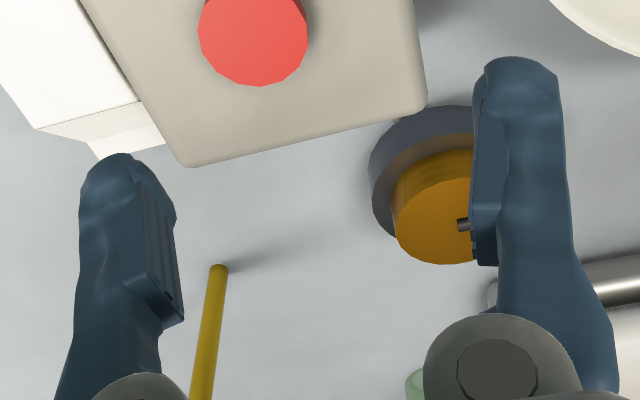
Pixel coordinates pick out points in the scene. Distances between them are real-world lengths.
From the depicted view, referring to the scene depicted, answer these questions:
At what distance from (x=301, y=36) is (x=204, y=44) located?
0.039m

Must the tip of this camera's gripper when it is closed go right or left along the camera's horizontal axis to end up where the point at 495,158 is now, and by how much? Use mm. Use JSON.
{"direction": "right", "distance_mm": 33}

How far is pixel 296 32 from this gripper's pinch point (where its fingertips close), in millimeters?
100

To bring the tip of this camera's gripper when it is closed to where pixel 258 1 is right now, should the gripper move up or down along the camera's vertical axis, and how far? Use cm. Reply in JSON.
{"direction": "up", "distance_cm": 6.2}

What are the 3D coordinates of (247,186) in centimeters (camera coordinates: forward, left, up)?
(37.4, 5.2, 1.0)

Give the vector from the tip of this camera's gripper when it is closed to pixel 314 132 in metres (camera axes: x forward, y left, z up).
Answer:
(0.130, 0.001, 0.020)

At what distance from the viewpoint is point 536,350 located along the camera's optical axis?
0.209 feet

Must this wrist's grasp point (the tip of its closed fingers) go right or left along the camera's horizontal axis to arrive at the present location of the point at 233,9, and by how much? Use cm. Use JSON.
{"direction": "left", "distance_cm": 3.1}

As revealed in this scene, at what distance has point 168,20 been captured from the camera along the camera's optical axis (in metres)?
0.213

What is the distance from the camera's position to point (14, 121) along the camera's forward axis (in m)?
0.332

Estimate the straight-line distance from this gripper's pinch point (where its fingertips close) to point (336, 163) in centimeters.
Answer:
24.0

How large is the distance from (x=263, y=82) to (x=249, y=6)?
0.033 m

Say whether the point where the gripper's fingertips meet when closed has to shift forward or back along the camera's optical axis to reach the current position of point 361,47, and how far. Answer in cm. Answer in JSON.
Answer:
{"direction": "forward", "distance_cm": 10.0}

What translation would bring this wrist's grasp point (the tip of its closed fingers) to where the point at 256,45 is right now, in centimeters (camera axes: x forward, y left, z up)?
(8.8, 2.3, 4.9)

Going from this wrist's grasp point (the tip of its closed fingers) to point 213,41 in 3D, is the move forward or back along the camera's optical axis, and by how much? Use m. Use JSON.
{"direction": "forward", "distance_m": 0.086}

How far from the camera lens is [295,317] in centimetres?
48.5

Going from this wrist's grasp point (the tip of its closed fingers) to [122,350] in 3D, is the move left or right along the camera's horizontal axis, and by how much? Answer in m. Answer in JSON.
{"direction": "left", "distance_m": 0.030}

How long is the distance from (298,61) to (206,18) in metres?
0.040

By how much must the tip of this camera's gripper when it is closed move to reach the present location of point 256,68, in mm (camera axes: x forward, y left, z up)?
(95, 24, 42)

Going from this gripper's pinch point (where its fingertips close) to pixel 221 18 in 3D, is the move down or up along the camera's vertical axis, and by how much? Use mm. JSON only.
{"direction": "up", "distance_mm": 57}
